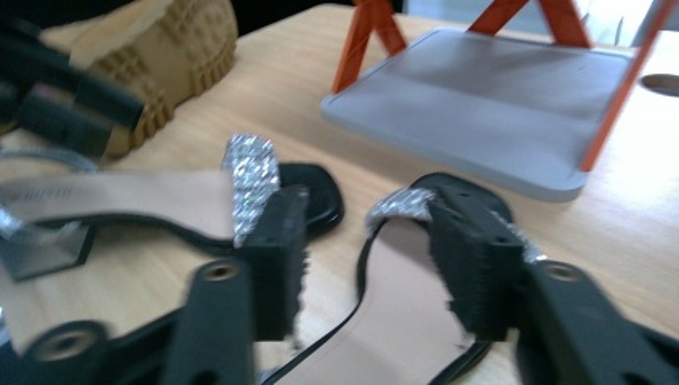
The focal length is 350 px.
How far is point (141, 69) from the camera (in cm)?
34.5
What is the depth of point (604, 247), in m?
0.211
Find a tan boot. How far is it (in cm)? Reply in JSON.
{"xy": [159, 45], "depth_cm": 36.5}
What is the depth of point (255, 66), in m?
0.474
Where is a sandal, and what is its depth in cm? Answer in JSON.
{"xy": [402, 342], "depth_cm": 15.4}
